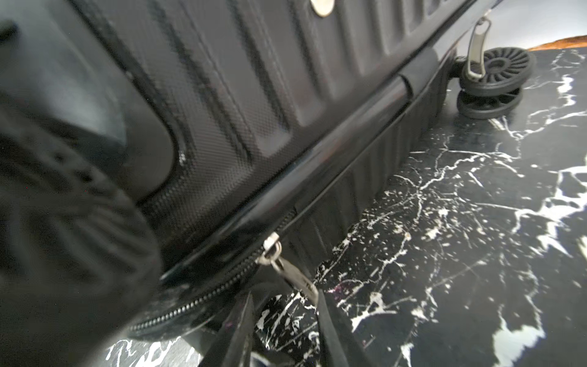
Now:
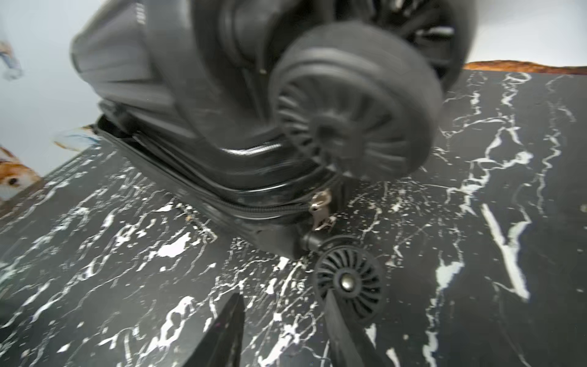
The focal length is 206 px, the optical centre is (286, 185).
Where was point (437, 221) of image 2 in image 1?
[498, 259]
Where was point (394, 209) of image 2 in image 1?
[430, 236]
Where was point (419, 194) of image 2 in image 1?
[468, 217]
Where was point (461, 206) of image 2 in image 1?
[541, 239]
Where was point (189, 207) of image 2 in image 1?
hidden
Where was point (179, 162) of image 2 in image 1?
hidden
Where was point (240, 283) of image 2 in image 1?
hidden
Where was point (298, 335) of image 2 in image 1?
out of view
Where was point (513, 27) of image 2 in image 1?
out of view
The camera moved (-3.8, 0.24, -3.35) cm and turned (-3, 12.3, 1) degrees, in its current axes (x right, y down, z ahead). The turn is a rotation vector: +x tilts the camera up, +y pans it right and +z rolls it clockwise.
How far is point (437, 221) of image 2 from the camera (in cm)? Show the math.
Same point in image 1: (498, 259)
Lens distortion: small
Without the rotation = (498, 259) rotated by (3, -12.3, -1) degrees = (421, 233)
Shift in x = 421 - 437 = -16 px
Pixels from centre = 421 - 286 = 135 px
Depth = (focal length * move right - pixels from centre * move ahead) / shift = (206 * (-3.8) - 135 * (-3.35)) / (-16) = (-782.8 - (-452.25)) / (-16) = -330.55 / (-16) = 20.7 cm
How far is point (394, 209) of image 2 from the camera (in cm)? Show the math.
Same point in image 1: (430, 236)
Lens distortion: small
Without the rotation = (430, 236) rotated by (3, -12.3, -1) degrees = (372, 218)
Shift in x = 372 - 394 = -22 px
Pixels from centre = 372 - 286 = 86 px
Depth = (focal length * move right - pixels from centre * move ahead) / shift = (206 * (-3.8) - 86 * (-3.35)) / (-22) = (-782.8 - (-288.1)) / (-22) = -494.7 / (-22) = 22.5 cm
